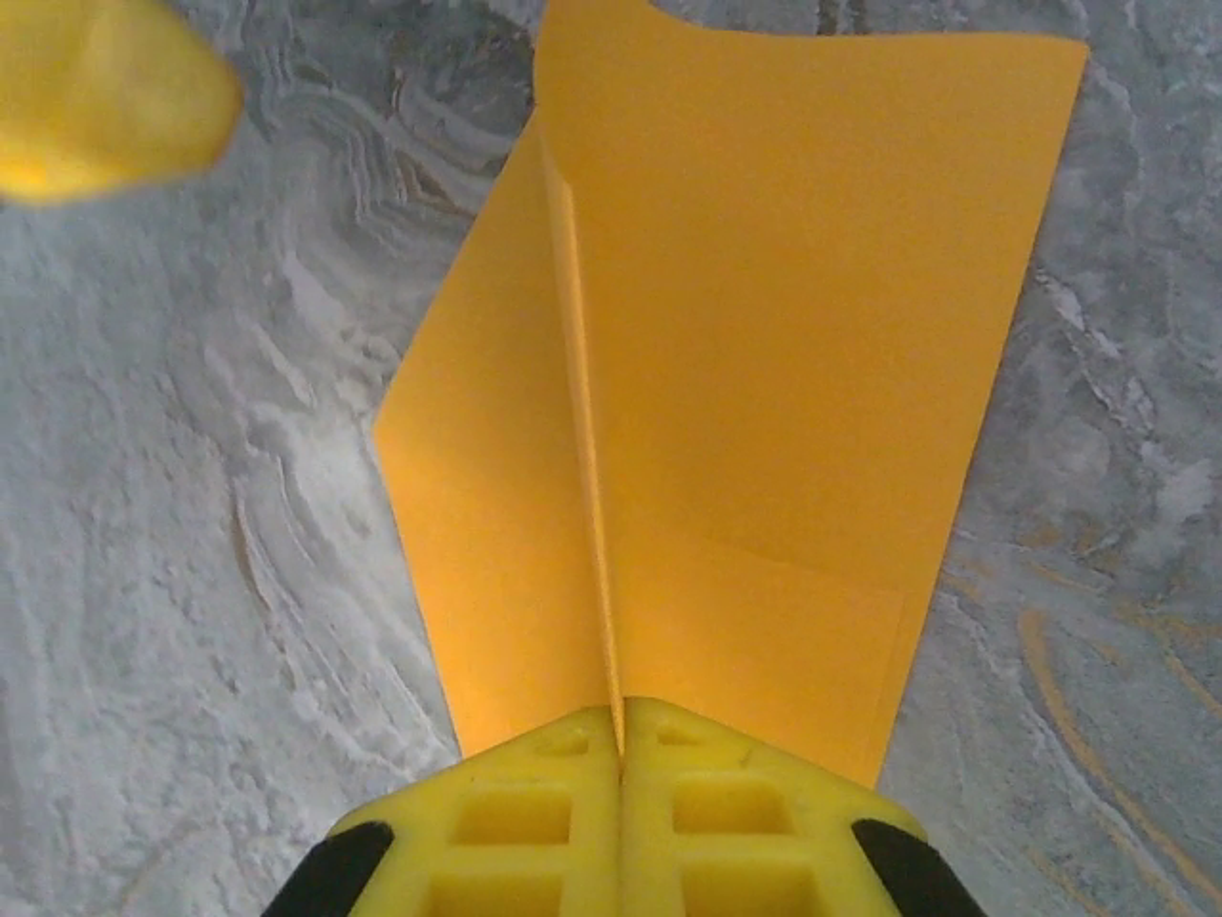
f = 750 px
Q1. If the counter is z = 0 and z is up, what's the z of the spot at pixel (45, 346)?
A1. ~0.0cm

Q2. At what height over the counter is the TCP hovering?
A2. ~1.6cm

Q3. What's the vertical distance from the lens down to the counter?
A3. ~11.3cm

